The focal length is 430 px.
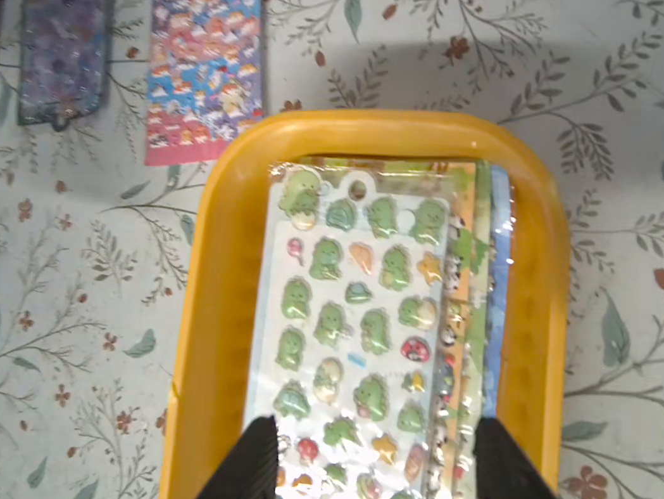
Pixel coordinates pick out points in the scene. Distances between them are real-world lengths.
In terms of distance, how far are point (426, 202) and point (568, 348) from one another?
0.325 ft

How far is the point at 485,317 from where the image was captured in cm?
18.0

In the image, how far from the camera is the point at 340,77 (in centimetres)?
25.3

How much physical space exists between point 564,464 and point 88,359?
307 mm

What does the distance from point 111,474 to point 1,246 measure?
0.619 ft

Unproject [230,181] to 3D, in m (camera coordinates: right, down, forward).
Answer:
(-0.048, -0.032, 0.212)

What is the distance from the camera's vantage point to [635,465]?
0.626 ft

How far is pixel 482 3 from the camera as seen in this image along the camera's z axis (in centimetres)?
21.8

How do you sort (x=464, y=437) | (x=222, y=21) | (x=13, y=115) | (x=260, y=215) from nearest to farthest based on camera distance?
(x=464, y=437) → (x=260, y=215) → (x=222, y=21) → (x=13, y=115)

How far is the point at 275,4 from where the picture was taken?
27.3 centimetres

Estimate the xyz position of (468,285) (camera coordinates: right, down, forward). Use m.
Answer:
(0.060, 0.014, 0.181)

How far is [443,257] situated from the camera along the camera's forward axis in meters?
0.183

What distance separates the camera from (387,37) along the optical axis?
24.1cm

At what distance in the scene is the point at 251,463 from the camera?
0.081 meters

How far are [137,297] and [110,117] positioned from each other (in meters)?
0.126

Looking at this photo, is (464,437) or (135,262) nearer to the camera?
(464,437)

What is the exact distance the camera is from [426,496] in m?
0.188

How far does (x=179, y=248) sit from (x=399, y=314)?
0.561ft

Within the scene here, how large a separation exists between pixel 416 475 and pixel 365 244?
0.310 feet

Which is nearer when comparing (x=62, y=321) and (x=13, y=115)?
(x=62, y=321)

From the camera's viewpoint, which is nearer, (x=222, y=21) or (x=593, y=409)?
(x=593, y=409)

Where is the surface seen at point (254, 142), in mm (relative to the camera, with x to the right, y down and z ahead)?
(-36, -48, 204)

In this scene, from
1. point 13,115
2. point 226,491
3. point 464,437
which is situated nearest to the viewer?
point 226,491
